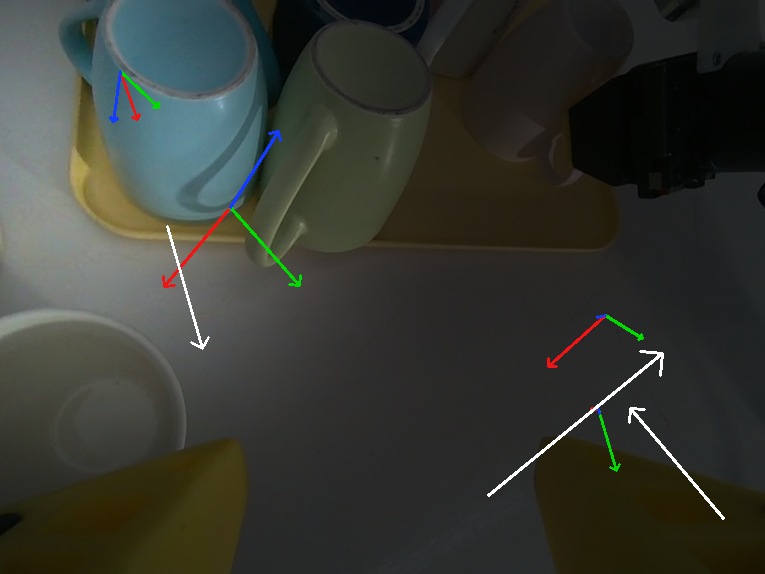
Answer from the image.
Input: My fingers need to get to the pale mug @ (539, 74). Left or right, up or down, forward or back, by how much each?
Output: 9.5 cm right / 6.5 cm up / 25.3 cm forward.
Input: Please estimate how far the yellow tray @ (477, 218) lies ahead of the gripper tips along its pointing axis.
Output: Roughly 26.2 cm.
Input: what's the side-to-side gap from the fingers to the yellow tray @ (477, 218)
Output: 6.5 cm right.
